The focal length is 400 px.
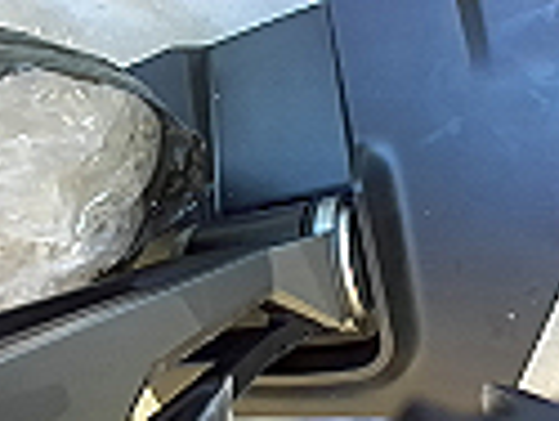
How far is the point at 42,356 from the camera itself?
13.7 cm

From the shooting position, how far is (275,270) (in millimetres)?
271

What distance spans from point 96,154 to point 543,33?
1.258 ft

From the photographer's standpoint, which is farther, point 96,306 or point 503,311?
point 503,311

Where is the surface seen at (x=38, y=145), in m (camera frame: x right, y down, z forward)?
(-0.139, -0.038, 0.242)

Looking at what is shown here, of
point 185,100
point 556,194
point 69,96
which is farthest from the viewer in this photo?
point 185,100

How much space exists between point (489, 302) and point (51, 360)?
333mm

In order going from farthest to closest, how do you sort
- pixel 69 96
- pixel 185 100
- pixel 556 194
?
pixel 185 100 > pixel 556 194 > pixel 69 96

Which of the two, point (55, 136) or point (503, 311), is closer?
point (55, 136)

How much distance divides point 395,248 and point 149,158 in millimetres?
229

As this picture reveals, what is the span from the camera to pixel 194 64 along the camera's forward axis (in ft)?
1.750

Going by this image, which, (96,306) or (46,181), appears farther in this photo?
(46,181)

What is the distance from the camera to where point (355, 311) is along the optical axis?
34.7 cm

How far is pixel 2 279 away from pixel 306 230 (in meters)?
0.215

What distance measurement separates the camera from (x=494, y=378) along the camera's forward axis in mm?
339

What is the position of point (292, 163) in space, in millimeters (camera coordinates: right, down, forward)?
(15, -52, 450)

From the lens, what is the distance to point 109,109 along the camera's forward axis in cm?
26.6

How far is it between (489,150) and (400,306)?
0.542 ft

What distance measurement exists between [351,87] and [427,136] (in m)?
0.097

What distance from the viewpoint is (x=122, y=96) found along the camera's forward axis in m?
0.268

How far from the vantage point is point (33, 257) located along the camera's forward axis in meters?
0.250

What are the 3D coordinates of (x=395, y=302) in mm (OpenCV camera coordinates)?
(108, 85, 369)

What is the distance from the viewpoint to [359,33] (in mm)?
422
